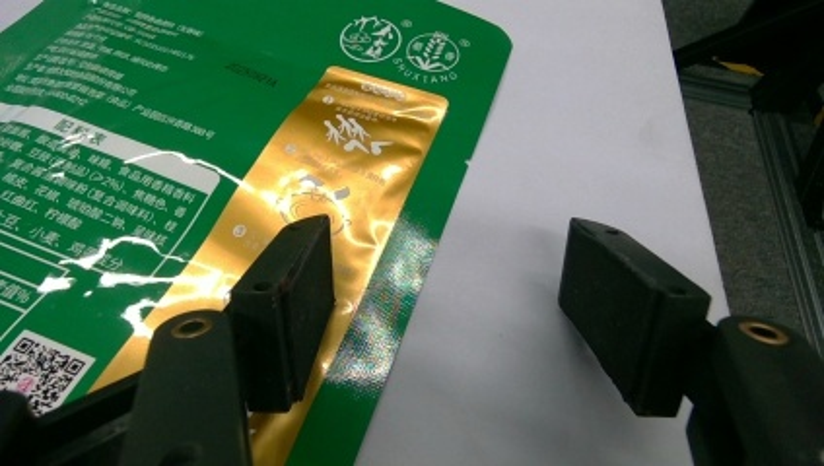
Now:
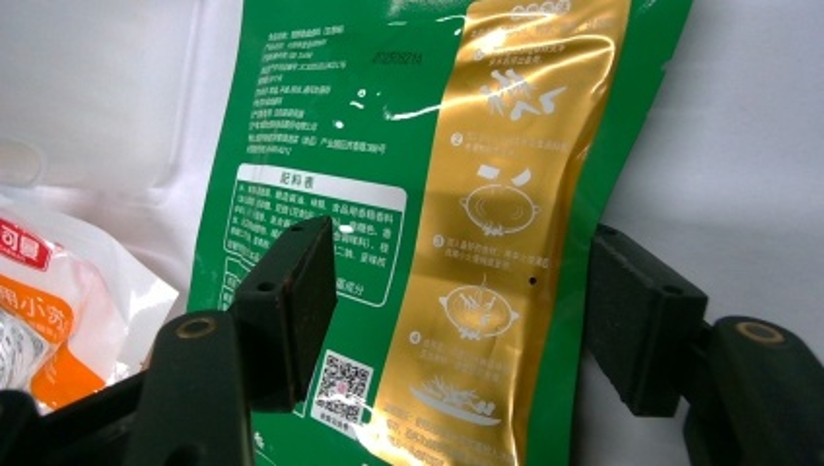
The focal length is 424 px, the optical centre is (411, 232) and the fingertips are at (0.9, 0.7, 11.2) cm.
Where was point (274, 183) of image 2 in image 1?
[42, 127]
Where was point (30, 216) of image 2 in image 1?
out of view
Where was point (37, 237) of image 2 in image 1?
out of view
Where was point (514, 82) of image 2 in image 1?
[353, 127]
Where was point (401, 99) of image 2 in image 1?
[245, 104]
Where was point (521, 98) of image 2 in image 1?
[357, 138]
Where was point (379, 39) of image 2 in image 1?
[239, 56]
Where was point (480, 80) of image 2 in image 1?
[325, 116]
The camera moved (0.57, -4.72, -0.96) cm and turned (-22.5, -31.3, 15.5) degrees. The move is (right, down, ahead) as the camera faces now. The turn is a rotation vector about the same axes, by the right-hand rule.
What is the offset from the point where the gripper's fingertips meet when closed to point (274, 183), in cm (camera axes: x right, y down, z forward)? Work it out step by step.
Match in image 1: (42, 127)
Lens distortion: small
With the camera's turn undone = (42, 127) rotated by (22.5, 31.3, -15.5) degrees = (285, 45)
Disparity in y = 45 - 183 = -138 px
Pixels from centre = 45 - 232 = -187 px
Depth = (focal length * move down - pixels from centre * move ahead) / disparity = (424 * (-4.72) - (-187) * (-0.96)) / (-138) = (-2001.28 - 179.52) / (-138) = -2180.8 / (-138) = 15.8 cm
Right of the camera = (x - centre x) * depth / focal length = (274 - 411) * 15.8 / 424 = -5.1 cm
Down from the camera = (y - centre y) * depth / focal length = (183 - 232) * 15.8 / 424 = -1.8 cm
Offset = (right, down, depth) - fingertips = (-5.1, -1.8, 15.8) - (0.9, 0.7, 11.2) = (-6.0, -2.5, 4.6) cm
Would closing now pinch that exact spot? no
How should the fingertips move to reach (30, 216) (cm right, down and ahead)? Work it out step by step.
Match in image 1: out of view, so can't triangulate
Estimated depth ≈ 20.6 cm
Right of the camera ≈ -18.7 cm
Down from the camera ≈ -0.8 cm
Offset = (right, down, depth) - fingertips = (-18.7, -0.8, 20.6) - (0.9, 0.7, 11.2) = (-19.6, -1.5, 9.4) cm
Would closing now pinch that exact spot? no
